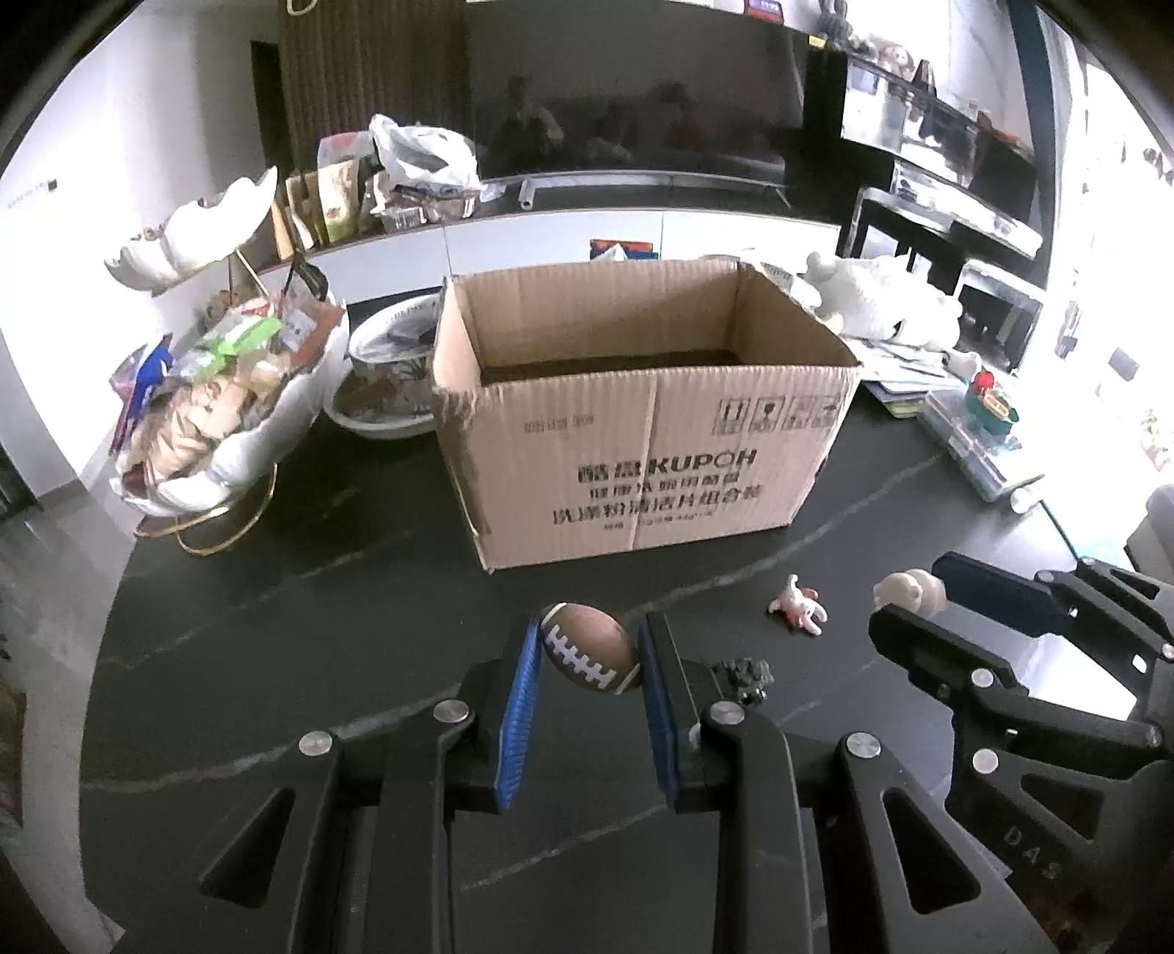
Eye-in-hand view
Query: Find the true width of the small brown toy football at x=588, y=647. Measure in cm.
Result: 1.9 cm
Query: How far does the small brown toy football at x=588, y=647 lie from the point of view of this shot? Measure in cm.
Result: 10.8 cm
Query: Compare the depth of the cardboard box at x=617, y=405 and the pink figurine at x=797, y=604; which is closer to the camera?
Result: the cardboard box
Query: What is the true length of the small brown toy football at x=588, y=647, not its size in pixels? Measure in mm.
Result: 29 mm
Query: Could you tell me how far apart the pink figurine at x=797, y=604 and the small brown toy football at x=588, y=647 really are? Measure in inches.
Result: 8.4 in
